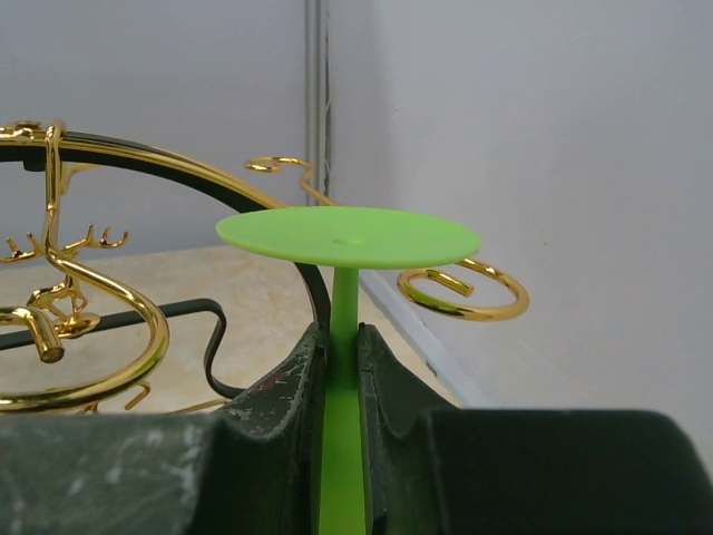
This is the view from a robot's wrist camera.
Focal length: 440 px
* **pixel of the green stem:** (343, 307)
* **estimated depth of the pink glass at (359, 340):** Not in the image
